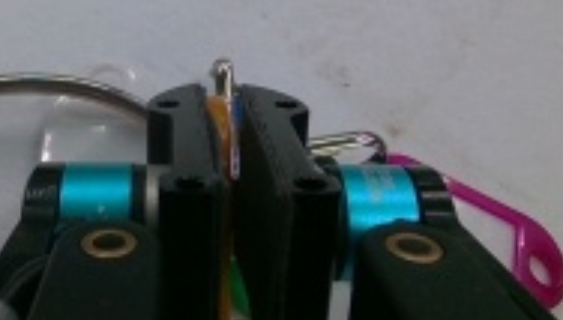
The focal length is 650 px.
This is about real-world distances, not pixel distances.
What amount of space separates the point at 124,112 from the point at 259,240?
0.056 m

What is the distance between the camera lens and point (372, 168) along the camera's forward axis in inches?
3.58

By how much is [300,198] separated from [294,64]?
0.077 m

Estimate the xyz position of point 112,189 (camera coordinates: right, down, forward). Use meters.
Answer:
(-0.022, 0.004, 0.083)

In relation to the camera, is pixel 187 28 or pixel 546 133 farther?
pixel 546 133

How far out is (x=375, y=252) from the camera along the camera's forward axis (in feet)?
0.242

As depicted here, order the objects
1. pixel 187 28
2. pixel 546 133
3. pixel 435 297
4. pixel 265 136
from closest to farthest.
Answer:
1. pixel 435 297
2. pixel 265 136
3. pixel 187 28
4. pixel 546 133

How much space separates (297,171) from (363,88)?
0.253 feet

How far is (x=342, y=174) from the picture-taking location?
0.089m

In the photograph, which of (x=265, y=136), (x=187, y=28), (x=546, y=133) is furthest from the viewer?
(x=546, y=133)

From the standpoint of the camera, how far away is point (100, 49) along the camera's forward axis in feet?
0.444

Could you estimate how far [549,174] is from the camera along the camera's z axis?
0.168 metres

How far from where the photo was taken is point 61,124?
0.125 meters

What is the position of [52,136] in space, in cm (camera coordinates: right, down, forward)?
(-4.5, -0.5, 12.3)

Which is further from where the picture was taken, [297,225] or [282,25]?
[282,25]

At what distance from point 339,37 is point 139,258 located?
106 mm

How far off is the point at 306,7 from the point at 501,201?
0.207 ft

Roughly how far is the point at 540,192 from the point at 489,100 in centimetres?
2.5

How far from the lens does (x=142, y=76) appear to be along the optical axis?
0.137m

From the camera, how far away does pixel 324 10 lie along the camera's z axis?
0.536 feet

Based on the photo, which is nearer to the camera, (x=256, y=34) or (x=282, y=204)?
(x=282, y=204)

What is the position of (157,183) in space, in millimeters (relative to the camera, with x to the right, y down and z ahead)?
(-16, 3, 84)

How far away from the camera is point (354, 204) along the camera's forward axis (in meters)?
0.086
